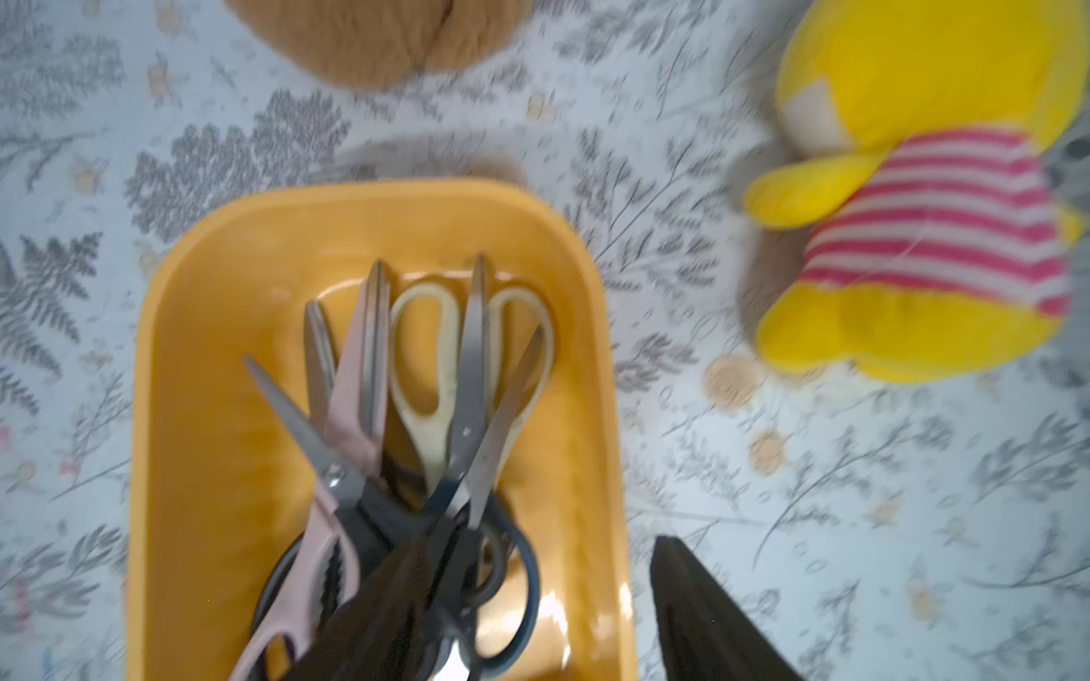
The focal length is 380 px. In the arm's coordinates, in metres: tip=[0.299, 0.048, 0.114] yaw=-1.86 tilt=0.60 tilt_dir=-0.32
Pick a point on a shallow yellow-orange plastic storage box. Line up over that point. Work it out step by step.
Shallow yellow-orange plastic storage box: at (193, 413)
Spot straight below the gripper: (536, 477)
Gap right in the image ≈ -0.130 m
Gap up in the image ≈ 0.030 m
Image right, in the arm's axes = (cos(yaw), sin(yaw)) = (cos(-1.86), sin(-1.86)) = (-0.285, -0.958)
Image up, in the arm's axes = (-sin(yaw), cos(yaw)) = (0.958, -0.285)
Move = gap right × image right + gap up × image up = -0.130 × (-0.285, -0.958) + 0.030 × (0.958, -0.285) = (0.066, 0.116) m
Goal = tip + move = (0.299, 0.048) + (0.066, 0.116) = (0.365, 0.164) m
Distance to move = √(0.066² + 0.116²) = 0.133 m
Lined up before moving (within 0.02 m)? 0.133 ≥ 0.02, so no
